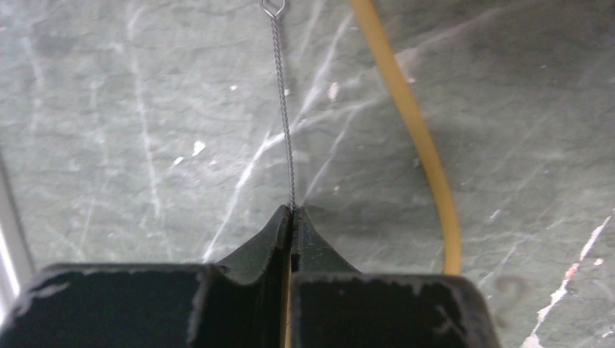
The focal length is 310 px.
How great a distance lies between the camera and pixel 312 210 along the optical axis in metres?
0.154

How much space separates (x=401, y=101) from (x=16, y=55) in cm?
17.0

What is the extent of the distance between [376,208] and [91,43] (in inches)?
5.77

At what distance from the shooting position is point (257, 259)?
0.084 metres

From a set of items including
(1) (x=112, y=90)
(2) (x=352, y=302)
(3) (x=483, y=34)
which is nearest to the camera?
(2) (x=352, y=302)

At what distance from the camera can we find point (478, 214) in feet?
0.484

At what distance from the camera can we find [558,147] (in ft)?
0.436

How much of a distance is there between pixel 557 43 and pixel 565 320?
14.3cm

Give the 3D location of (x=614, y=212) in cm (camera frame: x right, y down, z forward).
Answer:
(14.1, 1.7, 14.2)

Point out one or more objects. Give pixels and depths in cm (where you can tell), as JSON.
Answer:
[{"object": "thin twisted metal wire", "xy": [283, 109]}, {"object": "tan tubing", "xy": [413, 124], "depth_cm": 13.4}]

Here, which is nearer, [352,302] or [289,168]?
[352,302]

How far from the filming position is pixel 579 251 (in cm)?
15.0

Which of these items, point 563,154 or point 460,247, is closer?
point 563,154

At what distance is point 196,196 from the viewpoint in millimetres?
157

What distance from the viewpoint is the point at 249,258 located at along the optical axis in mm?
85

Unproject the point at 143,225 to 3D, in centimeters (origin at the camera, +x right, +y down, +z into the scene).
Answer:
(-8.7, 2.7, 16.6)

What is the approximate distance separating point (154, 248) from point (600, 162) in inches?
8.61

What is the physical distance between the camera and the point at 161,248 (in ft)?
0.560
